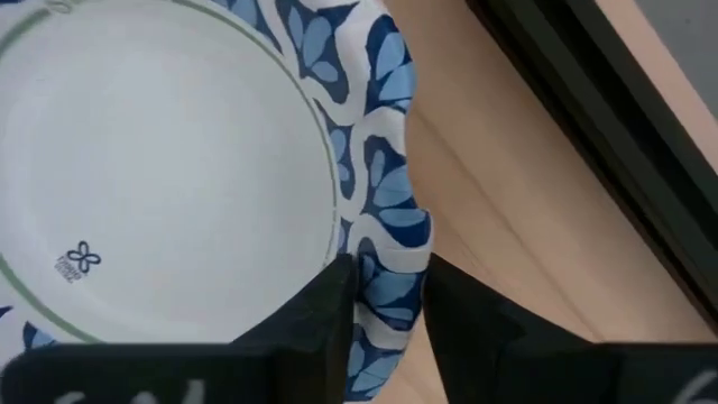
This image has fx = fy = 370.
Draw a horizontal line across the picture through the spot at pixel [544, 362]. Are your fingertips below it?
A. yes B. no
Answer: B.
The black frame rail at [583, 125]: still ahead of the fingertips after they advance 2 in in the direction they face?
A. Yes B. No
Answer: B.
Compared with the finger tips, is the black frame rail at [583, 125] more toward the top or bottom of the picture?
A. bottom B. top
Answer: B.
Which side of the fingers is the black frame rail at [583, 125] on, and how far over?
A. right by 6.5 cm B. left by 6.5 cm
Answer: A.
